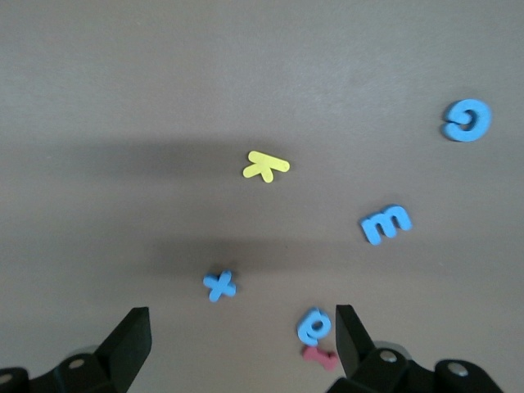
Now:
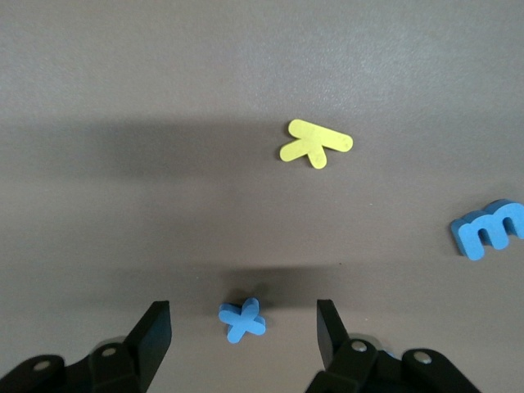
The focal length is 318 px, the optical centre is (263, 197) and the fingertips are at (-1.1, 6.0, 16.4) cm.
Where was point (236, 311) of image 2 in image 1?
[215, 279]
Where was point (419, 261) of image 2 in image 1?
[339, 245]
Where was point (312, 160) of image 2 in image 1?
[264, 177]
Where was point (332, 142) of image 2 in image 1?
[276, 166]
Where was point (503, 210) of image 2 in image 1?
[391, 210]
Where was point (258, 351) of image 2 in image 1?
[231, 308]
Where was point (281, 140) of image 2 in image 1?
[243, 163]
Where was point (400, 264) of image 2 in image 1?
[327, 247]
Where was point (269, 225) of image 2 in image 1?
[237, 219]
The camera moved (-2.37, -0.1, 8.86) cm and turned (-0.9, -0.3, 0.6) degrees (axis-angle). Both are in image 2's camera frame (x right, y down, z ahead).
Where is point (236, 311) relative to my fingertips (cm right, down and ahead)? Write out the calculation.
Same point in image 1: (215, 279)
Lens distortion: small
With the camera's turn undone = (215, 279) rotated by (0.9, 0.3, -0.6) degrees = (218, 274)
Shift in y = 274 - 311 = -37 px
Pixels from centre = 274 - 197 = 77 px
Depth = (focal length × move down - pixels from centre × move ahead) / shift = (318 × (-0.1) - 77 × 8.86) / (-37) = (-31.8 - 682.22) / (-37) = -714.02 / (-37) = 19.3 cm
Right of the camera = (x - centre x) × depth / focal length = (236 - 263) × 19.3 / 318 = -1.6 cm
Down from the camera = (y - centre y) × depth / focal length = (311 - 197) × 19.3 / 318 = 6.9 cm
From the fingertips = (right, down, depth) - fingertips = (-1.6, 6.9, 19.3) - (-1.1, 6.0, 16.4) = (-0.5, 0.9, 2.9) cm
Between the fingers? no
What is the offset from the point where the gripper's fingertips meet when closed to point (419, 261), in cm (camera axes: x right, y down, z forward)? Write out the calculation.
Same point in image 1: (339, 245)
Lens distortion: small
With the camera's turn undone = (339, 245) rotated by (0.9, 0.3, -0.6) degrees = (341, 239)
Shift in x = 341 - 419 = -78 px
Pixels from centre = 341 - 263 = 78 px
Depth = (focal length × move right - pixels from centre × move ahead) / shift = (318 × (-2.37) - 78 × 8.86) / (-78) = (-753.66 - 691.08) / (-78) = -1444.74 / (-78) = 18.5 cm
Right of the camera = (x - centre x) × depth / focal length = (419 - 263) × 18.5 / 318 = 9.1 cm
Down from the camera = (y - centre y) × depth / focal length = (261 - 197) × 18.5 / 318 = 3.7 cm
From the fingertips = (right, down, depth) - fingertips = (9.1, 3.7, 18.5) - (-1.1, 6.0, 16.4) = (10.2, -2.3, 2.1) cm
Between the fingers? no
